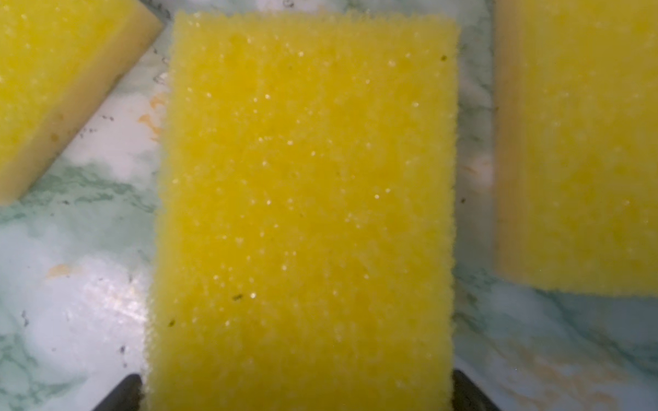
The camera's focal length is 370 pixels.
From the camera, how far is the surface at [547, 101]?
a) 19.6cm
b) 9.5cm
b
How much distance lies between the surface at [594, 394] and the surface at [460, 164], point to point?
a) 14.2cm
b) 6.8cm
b
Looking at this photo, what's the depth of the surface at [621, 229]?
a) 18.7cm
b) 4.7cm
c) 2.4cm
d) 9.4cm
d
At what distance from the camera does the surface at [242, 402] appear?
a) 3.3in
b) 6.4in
a
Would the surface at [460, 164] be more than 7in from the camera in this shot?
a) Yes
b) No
b
